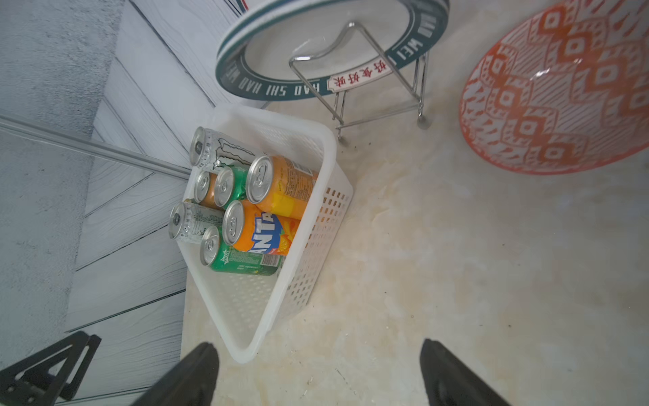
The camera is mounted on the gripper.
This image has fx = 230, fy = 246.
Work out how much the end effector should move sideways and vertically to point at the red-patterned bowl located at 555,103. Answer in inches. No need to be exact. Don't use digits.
right: seven inches, then up: three inches
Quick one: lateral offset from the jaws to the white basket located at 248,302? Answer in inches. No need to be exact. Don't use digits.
left: four inches
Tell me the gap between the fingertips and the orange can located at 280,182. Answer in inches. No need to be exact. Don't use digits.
eight inches
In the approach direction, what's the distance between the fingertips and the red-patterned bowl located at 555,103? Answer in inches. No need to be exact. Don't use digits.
six inches
